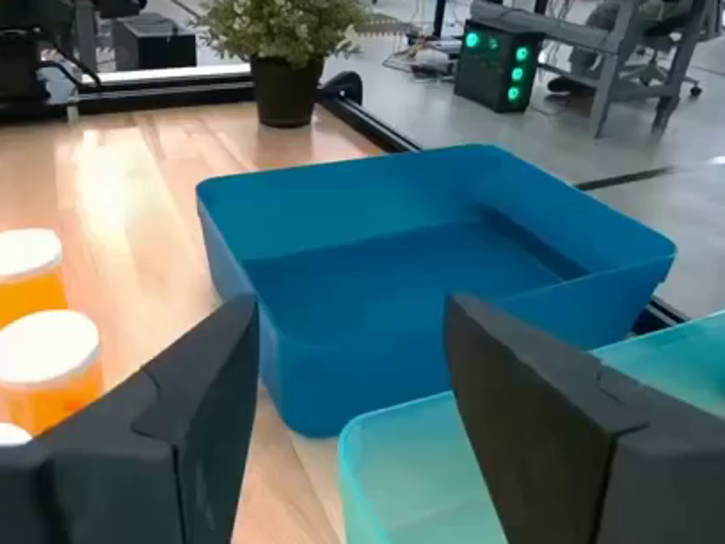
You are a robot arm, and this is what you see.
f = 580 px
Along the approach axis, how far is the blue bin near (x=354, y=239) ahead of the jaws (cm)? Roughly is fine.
32 centimeters more.
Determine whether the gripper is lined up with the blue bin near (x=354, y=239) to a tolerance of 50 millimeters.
No.
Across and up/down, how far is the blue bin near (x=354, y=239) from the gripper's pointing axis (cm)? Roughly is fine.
Shift 2 centimeters right and 11 centimeters down.
